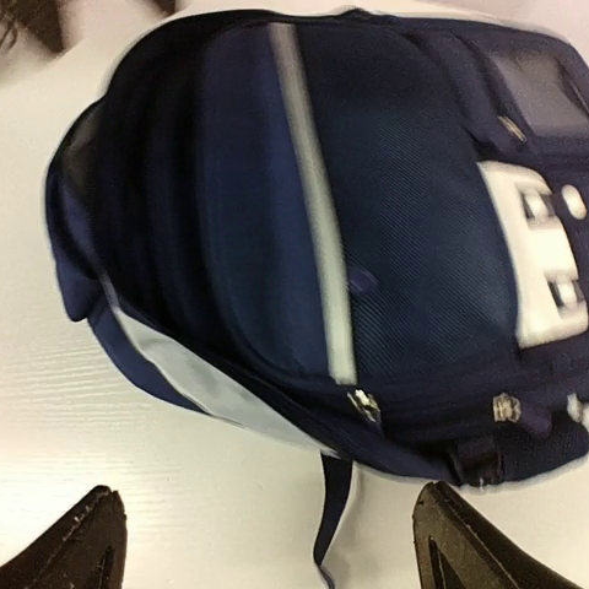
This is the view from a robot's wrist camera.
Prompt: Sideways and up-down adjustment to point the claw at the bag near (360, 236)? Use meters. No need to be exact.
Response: right by 0.04; up by 0.03

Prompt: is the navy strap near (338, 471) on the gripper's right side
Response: Yes.

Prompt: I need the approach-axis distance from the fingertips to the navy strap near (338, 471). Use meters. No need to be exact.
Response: 0.11

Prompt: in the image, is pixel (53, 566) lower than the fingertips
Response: Yes.

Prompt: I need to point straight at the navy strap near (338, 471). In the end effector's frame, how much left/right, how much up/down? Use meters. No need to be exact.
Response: right by 0.04; down by 0.12

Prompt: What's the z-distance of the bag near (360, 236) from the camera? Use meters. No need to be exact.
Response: 0.20

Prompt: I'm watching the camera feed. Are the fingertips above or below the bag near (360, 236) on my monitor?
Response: Below.

